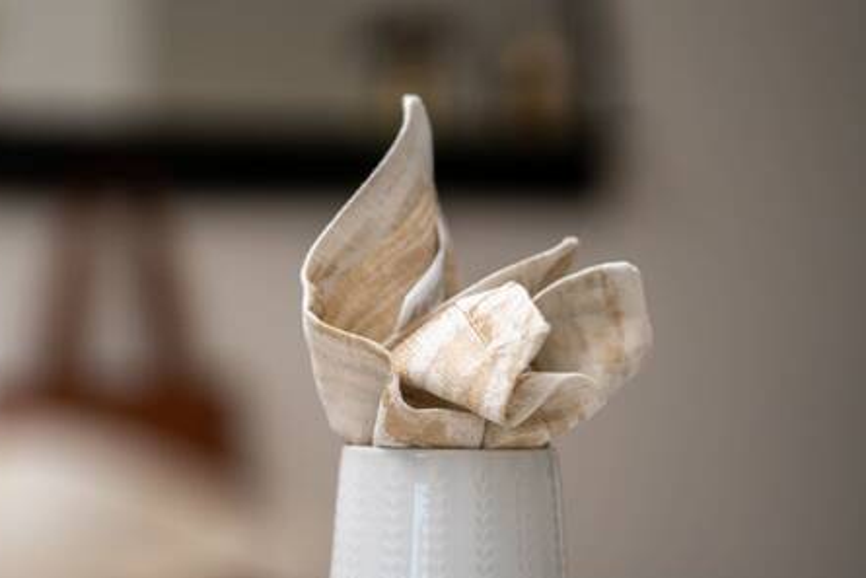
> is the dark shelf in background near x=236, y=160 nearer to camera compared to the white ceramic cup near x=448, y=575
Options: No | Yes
No
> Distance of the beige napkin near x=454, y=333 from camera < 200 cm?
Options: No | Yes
Yes
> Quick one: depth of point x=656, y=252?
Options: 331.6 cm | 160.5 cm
331.6 cm
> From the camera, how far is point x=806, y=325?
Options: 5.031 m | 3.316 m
3.316 m
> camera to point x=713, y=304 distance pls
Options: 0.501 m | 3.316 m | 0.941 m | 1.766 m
3.316 m
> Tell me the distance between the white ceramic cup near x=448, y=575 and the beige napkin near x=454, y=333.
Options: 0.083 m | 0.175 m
0.083 m
